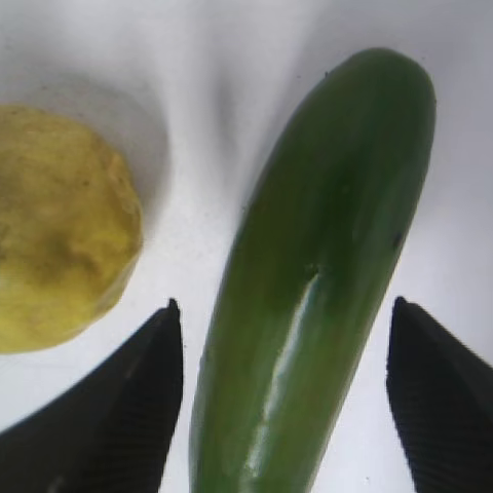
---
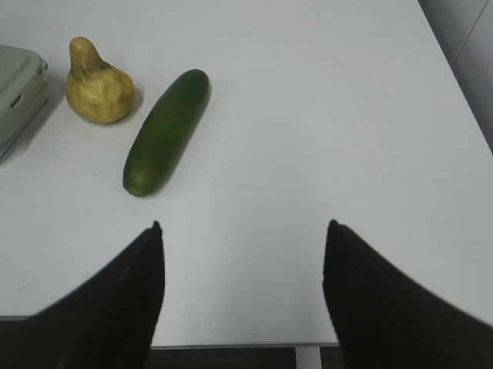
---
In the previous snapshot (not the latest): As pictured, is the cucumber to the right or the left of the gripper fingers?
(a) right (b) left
a
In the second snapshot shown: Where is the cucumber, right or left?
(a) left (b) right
a
